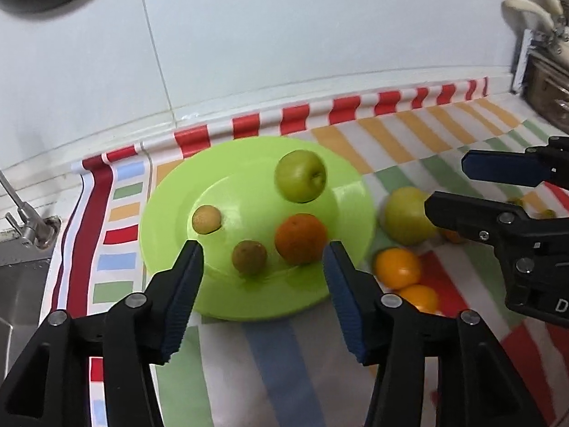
range to the small brown fruit at (206,219): 0.25 m
width (the green apple at (300,175)): 0.05 m
the small brown fruit at (206,219) est. width: 0.03 m
Euclidean the green plate at (232,175)–the small brown fruit at (206,219): 0.08 m
